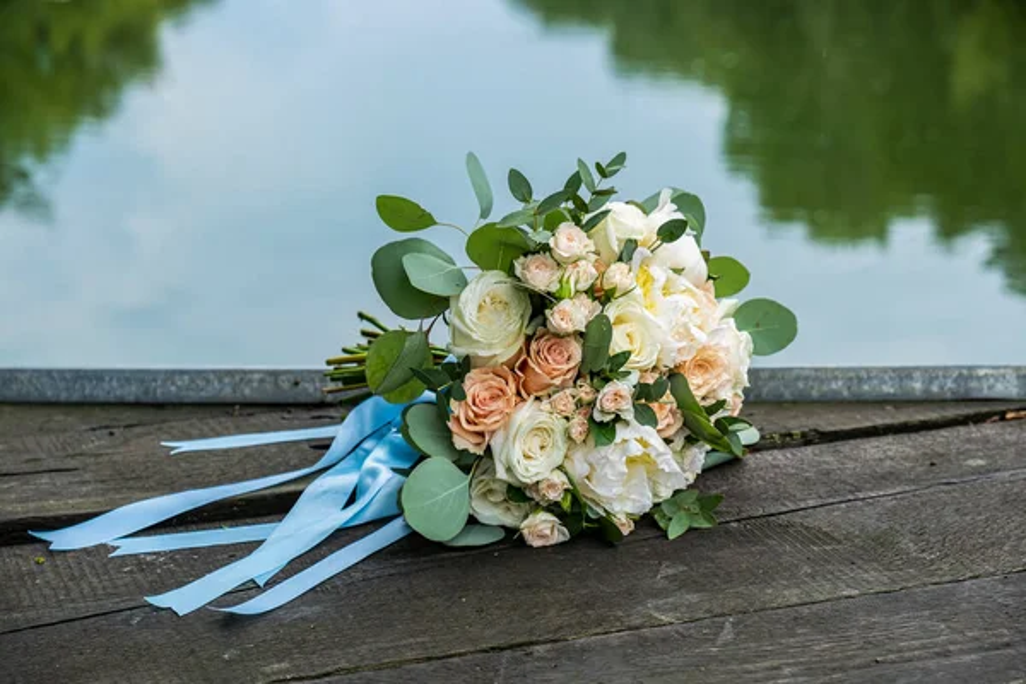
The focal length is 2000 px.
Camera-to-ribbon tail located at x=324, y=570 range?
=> 1.39m
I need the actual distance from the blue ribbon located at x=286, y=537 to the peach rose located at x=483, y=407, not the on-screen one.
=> 0.17m
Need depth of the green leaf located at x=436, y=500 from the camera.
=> 1.42m
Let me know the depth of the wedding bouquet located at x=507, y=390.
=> 1.44m
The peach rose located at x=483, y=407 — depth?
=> 1.43m
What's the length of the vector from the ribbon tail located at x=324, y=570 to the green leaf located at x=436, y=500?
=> 0.09m
